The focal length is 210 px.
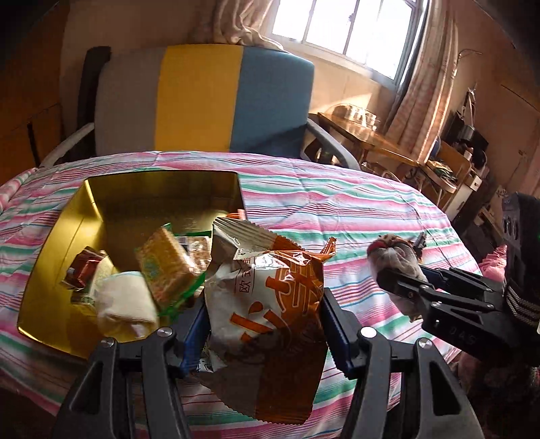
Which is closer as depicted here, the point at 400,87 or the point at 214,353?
the point at 214,353

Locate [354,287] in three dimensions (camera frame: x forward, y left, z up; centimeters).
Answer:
(26.5, -12.4, -7.2)

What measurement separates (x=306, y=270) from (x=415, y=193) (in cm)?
73.4

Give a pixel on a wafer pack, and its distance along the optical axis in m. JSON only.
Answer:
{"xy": [165, 266], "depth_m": 0.179}

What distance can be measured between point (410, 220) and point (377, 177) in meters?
0.209

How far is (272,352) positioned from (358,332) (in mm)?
41

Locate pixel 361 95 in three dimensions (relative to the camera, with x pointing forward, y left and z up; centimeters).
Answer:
(111.7, -69.0, 100.2)

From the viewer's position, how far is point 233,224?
0.124 meters

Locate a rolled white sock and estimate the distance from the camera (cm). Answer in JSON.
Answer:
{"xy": [124, 307], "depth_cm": 13.8}

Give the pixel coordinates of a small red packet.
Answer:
(84, 270)

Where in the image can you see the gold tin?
[60,236]

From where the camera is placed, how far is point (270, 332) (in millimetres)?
85

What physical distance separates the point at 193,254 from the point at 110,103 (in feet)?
3.440

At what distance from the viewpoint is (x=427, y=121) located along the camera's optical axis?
101.1cm

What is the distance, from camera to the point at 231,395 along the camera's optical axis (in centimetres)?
8.9

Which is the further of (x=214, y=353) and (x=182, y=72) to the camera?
(x=182, y=72)

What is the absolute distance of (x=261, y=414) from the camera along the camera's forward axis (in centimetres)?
8.7

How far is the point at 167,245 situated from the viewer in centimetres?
19.6

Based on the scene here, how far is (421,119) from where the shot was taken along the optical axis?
3.416 feet

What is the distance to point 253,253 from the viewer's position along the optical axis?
11.0 centimetres
